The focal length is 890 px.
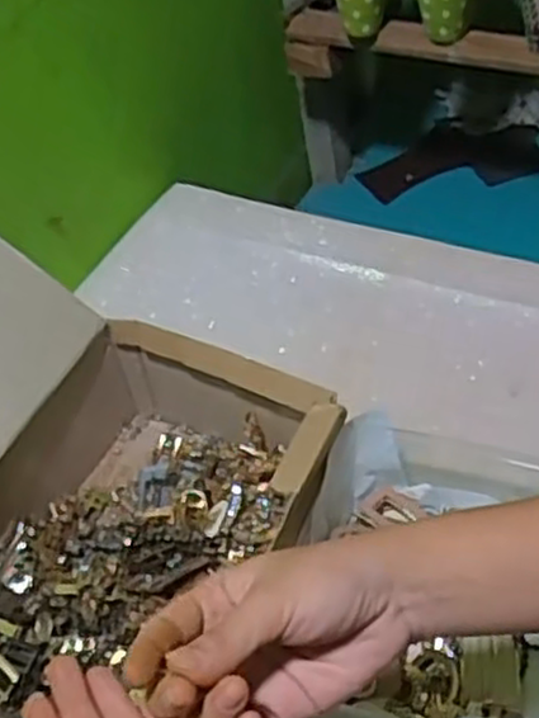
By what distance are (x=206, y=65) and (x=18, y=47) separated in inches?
13.55

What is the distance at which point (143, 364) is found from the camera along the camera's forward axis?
0.694m

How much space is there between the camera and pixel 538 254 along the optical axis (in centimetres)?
104.2

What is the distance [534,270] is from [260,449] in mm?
310

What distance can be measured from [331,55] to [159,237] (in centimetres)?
27.4

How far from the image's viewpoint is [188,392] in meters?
0.684

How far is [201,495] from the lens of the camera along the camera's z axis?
0.643m

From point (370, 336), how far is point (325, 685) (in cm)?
43.1

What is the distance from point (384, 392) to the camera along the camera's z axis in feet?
2.376

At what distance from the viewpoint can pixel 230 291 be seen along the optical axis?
2.677 ft

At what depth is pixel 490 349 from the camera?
2.405 feet

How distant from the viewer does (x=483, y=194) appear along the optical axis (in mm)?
1098

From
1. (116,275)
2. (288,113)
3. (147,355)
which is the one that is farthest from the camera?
(288,113)

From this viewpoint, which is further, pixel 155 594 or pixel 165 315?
pixel 165 315

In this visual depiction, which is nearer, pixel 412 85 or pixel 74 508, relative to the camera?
pixel 74 508

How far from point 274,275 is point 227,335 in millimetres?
72

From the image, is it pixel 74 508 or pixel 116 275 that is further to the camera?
pixel 116 275

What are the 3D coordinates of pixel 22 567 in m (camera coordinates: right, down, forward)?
(-0.162, 0.139, 0.614)

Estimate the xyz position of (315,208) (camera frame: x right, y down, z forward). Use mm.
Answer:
(60, -187, 1121)

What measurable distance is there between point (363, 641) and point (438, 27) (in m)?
0.662

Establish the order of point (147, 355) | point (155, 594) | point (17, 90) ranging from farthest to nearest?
point (17, 90) > point (147, 355) > point (155, 594)

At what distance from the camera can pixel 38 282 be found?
653 mm

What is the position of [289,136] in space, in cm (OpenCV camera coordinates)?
(2.9, -27.7, 113.0)
